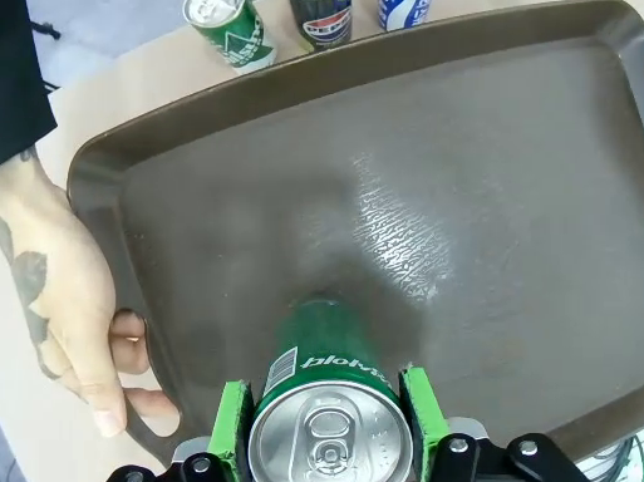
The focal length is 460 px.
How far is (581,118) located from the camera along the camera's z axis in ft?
0.834

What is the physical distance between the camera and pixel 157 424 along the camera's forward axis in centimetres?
25.7

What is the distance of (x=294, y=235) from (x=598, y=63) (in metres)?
0.234

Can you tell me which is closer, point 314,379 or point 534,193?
point 314,379

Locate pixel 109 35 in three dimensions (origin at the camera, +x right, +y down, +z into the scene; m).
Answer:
(-0.766, -0.746, 1.403)

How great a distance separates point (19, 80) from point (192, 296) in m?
0.170

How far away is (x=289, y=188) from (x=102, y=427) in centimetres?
17.7

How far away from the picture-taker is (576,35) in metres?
0.247

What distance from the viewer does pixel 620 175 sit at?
256mm

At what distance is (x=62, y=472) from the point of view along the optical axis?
1.603ft

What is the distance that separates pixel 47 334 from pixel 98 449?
37.2cm

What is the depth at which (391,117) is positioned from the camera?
260 millimetres

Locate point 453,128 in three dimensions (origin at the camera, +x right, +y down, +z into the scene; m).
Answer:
(0.078, -0.068, 0.259)

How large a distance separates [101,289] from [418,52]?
0.709ft

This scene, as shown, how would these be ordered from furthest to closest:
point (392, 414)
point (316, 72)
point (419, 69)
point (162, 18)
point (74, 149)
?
point (162, 18) → point (74, 149) → point (419, 69) → point (316, 72) → point (392, 414)

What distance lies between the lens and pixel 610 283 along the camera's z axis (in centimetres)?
26.1

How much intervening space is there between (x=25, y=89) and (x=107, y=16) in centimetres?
153.0

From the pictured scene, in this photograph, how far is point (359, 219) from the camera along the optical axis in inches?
10.43

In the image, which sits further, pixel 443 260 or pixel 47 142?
pixel 47 142

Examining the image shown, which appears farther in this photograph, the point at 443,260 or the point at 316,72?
the point at 443,260

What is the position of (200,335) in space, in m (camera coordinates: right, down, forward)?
(-0.077, 0.059, 0.274)

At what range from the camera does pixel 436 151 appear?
10.25 inches

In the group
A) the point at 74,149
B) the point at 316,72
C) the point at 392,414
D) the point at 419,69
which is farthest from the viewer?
the point at 74,149
